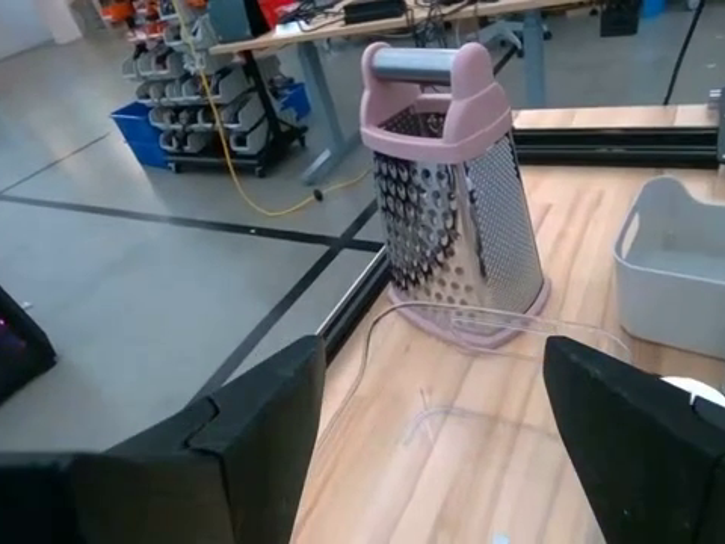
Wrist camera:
From the viewpoint of this photo, point x=281, y=302 is 6.5ft away.
The camera's distance to point x=547, y=203 comes out to 1.9ft.
Seen from the camera, point x=185, y=147 lies at a depth of 10.6ft.
The camera is separated from point x=52, y=109 by 17.0ft.
The depth at point x=645, y=367 is 1.2ft.
